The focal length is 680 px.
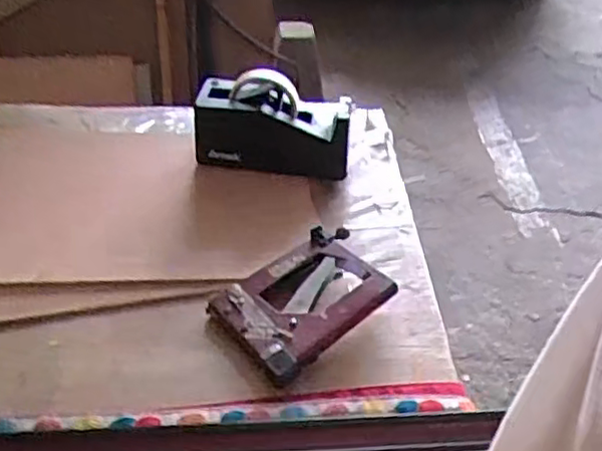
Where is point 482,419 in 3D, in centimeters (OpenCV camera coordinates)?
(15.6, 16.7, 58.5)

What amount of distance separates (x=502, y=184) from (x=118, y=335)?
5.923ft

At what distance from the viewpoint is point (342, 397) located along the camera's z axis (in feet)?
2.047

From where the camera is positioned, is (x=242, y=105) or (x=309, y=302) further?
(x=242, y=105)

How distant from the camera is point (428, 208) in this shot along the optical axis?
211.6 cm

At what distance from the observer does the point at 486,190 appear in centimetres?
220.8

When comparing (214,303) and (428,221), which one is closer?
(214,303)

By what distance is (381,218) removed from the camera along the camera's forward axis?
844mm

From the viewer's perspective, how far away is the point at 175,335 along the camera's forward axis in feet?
2.228

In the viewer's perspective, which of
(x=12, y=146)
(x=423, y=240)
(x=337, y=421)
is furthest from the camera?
(x=423, y=240)

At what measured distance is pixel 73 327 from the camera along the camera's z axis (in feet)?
2.230

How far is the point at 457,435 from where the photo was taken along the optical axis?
57.7 cm

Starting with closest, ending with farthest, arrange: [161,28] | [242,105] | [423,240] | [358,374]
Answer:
[358,374] < [242,105] < [161,28] < [423,240]

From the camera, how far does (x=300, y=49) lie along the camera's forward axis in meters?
2.695

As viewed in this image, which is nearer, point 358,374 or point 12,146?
point 358,374

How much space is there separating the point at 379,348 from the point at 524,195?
1.684m

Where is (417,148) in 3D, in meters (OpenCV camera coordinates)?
(0.399, -0.264, 2.313)

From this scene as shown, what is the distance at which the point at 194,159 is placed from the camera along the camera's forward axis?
905 mm

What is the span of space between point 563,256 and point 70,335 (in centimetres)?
154.0

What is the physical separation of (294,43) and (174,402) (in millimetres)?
2134

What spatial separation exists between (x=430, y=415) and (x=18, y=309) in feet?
1.387

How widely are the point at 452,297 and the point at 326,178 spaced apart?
39.16 inches

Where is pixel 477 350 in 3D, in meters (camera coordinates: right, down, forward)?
(0.432, 0.305, 1.661)
